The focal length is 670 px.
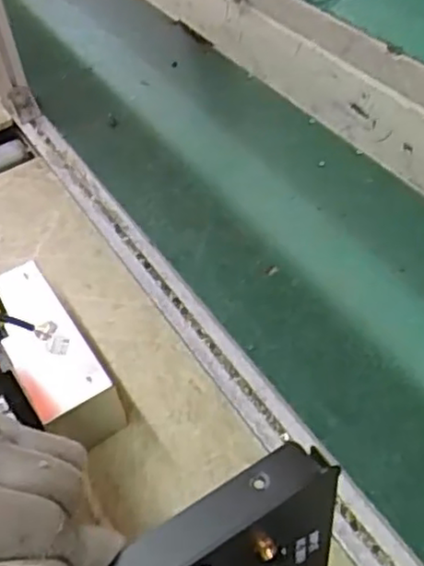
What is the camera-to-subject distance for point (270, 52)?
1.245 ft

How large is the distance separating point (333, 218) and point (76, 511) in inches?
23.66

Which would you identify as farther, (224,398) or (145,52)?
(145,52)

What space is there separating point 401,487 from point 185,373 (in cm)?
22.0

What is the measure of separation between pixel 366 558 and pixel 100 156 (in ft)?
2.032

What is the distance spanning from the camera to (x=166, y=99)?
107.0 centimetres

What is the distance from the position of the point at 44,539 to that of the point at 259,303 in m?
0.495

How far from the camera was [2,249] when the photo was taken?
825 millimetres

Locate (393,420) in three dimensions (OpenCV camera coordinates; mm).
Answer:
(163, 123, 638)

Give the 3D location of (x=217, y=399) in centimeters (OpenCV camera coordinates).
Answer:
(0.5, 11.2, 66.7)

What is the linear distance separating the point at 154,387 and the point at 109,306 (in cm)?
11.4

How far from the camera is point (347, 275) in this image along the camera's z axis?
2.487 feet

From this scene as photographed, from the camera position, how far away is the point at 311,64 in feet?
1.161

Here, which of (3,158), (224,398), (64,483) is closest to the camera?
(64,483)

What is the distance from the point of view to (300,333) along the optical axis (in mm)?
703

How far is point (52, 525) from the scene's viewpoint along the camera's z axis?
250 millimetres

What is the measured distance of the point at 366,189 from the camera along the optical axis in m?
0.839

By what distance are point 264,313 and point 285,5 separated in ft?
1.323

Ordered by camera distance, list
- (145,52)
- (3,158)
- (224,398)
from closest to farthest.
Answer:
(224,398) < (3,158) < (145,52)

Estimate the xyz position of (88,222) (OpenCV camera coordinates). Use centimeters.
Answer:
(-15.8, -7.7, 84.5)

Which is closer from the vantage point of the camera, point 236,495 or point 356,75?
point 236,495

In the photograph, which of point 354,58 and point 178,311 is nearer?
point 354,58

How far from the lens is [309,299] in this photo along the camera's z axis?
0.731m
